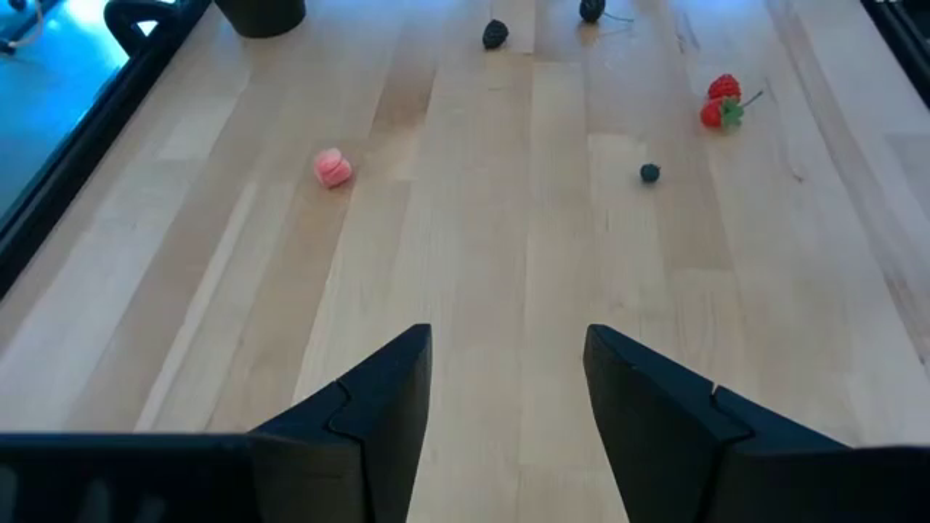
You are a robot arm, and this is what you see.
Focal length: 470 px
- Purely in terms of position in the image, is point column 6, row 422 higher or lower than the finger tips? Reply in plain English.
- Point column 6, row 422 is lower in the image.
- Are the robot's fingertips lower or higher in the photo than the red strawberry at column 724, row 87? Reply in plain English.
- The robot's fingertips are lower in the photo.
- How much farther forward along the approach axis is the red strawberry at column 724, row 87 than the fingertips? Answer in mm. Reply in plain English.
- Looking down the gripper's axis, the fingertips are behind the red strawberry at column 724, row 87 by 322 millimetres.
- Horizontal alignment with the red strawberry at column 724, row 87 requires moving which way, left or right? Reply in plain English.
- Relative to the end effector, the red strawberry at column 724, row 87 falls on the right.
